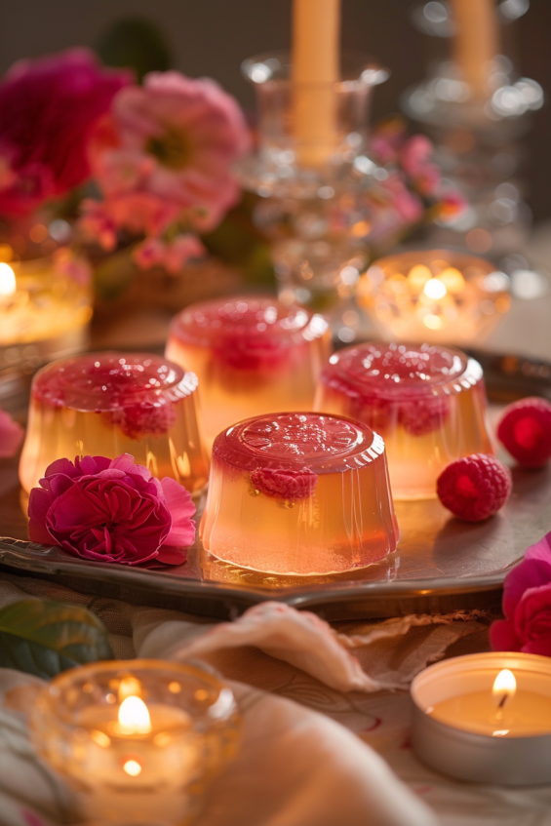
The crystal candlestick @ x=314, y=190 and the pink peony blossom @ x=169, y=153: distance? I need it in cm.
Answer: approximately 6.9 cm
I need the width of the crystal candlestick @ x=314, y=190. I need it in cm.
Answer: approximately 5.3 cm
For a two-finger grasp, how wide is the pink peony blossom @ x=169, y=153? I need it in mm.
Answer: approximately 72 mm
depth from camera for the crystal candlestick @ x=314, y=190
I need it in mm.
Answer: approximately 640 mm
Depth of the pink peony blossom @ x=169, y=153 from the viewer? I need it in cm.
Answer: approximately 66.6 cm
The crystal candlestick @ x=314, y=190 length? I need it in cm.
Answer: approximately 12.1 cm
